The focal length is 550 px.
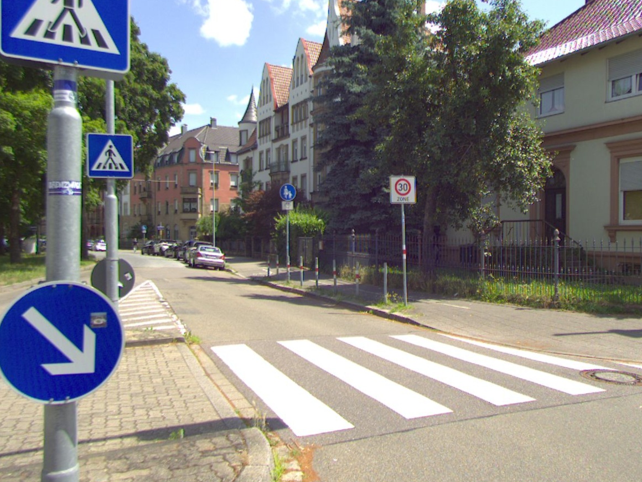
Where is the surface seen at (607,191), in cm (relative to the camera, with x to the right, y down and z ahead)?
(905, -150, 1691)

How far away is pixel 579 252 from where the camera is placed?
57.9 ft

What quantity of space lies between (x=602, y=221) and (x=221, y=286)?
41.5ft

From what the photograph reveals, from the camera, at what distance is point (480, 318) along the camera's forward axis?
10541mm

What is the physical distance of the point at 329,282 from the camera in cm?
1886

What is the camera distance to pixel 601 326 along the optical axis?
948 cm

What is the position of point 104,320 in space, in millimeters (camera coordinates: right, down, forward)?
(-4070, 1440, 10565)

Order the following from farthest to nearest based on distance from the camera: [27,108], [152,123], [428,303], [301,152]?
[301,152]
[152,123]
[27,108]
[428,303]

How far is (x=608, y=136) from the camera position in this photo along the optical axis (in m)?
16.9

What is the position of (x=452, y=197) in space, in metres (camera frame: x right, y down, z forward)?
(3.83, -1.21, 15.78)

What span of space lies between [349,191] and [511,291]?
1055 centimetres

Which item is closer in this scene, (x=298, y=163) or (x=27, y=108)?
(x=27, y=108)

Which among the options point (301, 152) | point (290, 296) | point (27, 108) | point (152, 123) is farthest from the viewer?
point (301, 152)

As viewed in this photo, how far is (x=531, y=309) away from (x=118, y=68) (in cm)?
1032

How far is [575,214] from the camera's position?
59.0 feet

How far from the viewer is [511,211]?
20.4 m

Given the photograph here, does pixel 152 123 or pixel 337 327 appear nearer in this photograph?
pixel 337 327

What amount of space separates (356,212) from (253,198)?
17874 mm

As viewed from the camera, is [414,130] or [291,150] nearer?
[414,130]

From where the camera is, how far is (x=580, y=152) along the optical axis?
17.8 m

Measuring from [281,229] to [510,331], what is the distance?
78.3 feet

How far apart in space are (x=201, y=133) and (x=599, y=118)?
221 feet

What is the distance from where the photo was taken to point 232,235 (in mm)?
52099
